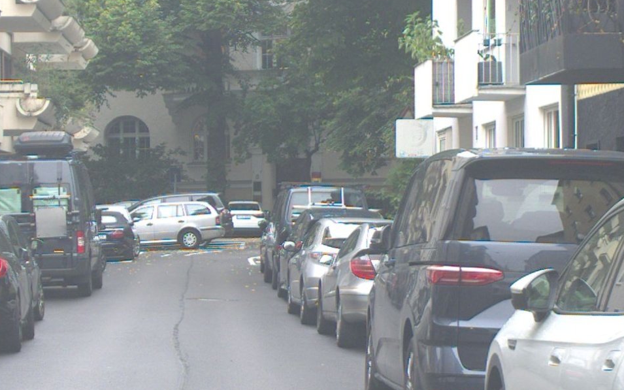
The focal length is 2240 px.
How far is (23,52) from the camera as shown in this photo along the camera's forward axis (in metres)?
61.5

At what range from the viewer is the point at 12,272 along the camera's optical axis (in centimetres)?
2287

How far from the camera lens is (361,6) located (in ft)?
186

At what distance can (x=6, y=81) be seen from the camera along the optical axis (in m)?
55.2

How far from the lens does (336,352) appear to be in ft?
80.2

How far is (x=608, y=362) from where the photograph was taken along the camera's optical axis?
7.63m

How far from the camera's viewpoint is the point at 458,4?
49.6 metres

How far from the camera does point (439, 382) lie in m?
13.9

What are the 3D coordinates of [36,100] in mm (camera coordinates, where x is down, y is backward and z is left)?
(-2303, -55087, 6781)

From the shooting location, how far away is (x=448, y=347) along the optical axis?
1384 cm

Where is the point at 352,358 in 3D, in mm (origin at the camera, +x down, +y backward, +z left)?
(1704, -23457, -424)
